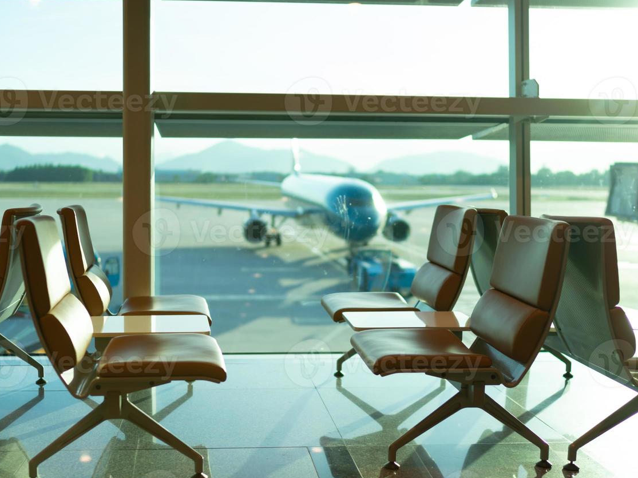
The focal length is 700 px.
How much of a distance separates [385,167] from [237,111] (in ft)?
3.51

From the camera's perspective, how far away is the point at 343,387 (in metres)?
3.74

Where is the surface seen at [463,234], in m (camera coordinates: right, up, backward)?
(0.73, 0.02, -3.52)

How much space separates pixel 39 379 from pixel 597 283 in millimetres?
2869

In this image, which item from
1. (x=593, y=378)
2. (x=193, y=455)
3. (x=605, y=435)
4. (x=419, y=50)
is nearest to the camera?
(x=193, y=455)

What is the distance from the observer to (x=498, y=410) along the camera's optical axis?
9.01 feet

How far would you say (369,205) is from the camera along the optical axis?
437cm

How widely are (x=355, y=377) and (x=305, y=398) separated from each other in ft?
1.70

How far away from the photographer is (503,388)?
146 inches

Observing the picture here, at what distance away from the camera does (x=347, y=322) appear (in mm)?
3343

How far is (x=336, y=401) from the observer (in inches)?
137

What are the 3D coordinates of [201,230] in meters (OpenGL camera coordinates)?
(-0.76, 0.06, -4.58)

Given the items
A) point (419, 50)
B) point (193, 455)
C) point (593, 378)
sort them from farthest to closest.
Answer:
point (419, 50) → point (593, 378) → point (193, 455)

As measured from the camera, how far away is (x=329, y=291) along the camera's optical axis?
187 inches

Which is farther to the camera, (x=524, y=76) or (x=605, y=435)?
(x=524, y=76)

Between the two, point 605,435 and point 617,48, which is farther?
point 617,48

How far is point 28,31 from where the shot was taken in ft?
14.5

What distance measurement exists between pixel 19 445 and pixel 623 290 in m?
3.93

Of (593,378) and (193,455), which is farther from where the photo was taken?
(593,378)

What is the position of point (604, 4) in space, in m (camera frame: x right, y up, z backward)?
(1.93, 1.59, -4.68)

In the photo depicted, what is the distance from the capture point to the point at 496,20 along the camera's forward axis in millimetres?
4686

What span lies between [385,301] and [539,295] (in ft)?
4.83

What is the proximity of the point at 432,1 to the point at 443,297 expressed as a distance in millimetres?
2164
